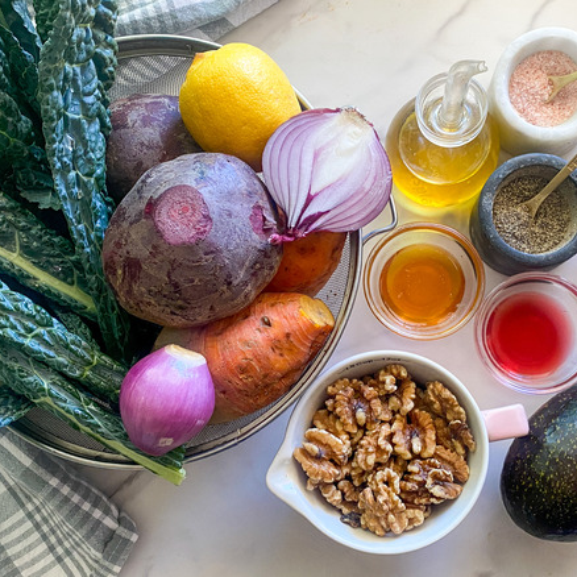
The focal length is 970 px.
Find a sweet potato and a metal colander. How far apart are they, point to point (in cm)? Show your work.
Sweet potato: pixel (257, 349), depth ≈ 51.8 cm
Metal colander: pixel (339, 291), depth ≈ 60.0 cm
Offset across the image ≈ 5.4 cm
Depth offset = 60.0 - 51.8 = 8.2 cm
Total distance = √(offset across the image² + depth offset²) = √(5.4² + 8.2²) = 9.8 cm
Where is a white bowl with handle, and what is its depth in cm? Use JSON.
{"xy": [440, 514], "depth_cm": 55.0}
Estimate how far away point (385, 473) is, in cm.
54.9
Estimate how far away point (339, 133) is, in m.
0.521
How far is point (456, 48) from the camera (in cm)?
63.3
